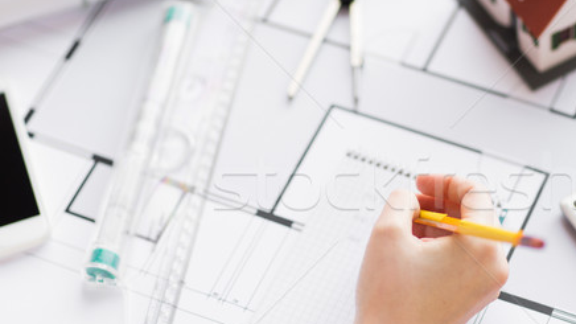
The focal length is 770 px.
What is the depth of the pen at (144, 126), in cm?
79.8
